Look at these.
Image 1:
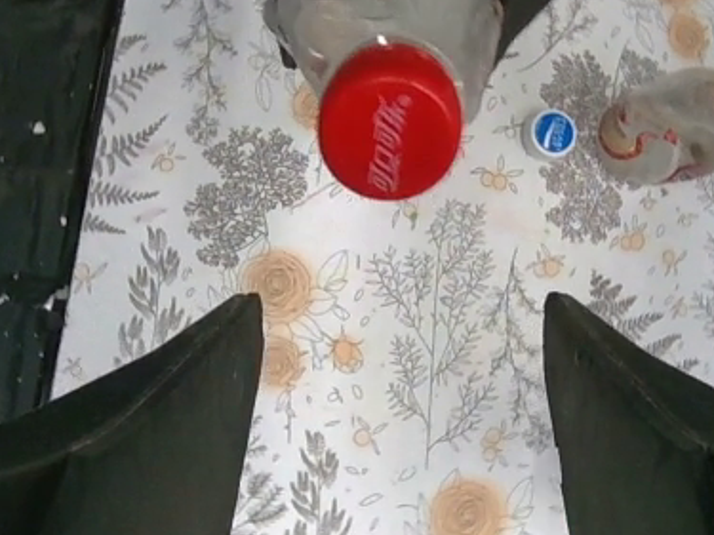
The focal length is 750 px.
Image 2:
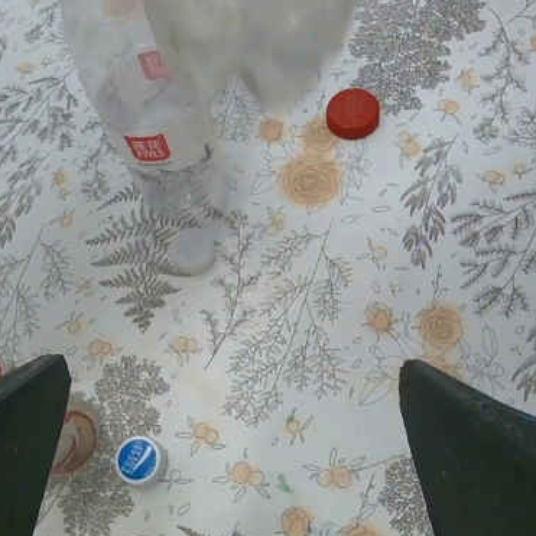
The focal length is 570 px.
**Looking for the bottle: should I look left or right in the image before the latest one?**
Right.

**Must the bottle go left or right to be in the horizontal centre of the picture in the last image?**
Right.

